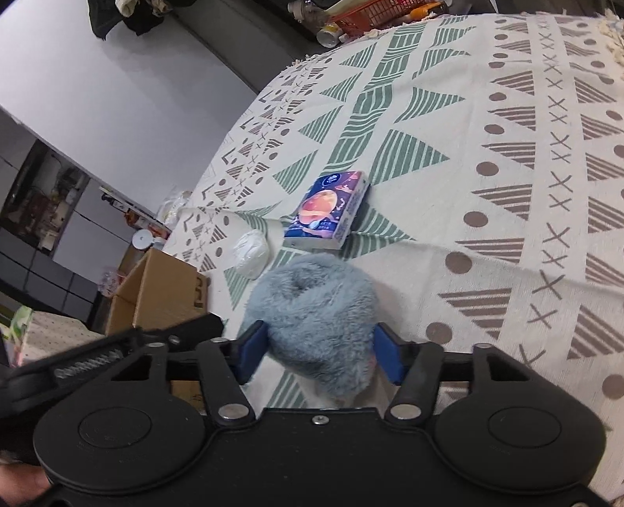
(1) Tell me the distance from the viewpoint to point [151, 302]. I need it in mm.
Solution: 292 mm
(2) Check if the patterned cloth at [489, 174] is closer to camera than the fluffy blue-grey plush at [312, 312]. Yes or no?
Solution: no
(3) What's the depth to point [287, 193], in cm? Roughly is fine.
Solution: 34 cm
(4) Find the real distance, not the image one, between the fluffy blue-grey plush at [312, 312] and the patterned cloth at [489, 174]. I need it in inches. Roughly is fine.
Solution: 6 in
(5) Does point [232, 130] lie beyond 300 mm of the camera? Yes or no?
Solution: yes
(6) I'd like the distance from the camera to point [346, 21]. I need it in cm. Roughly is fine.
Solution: 43 cm
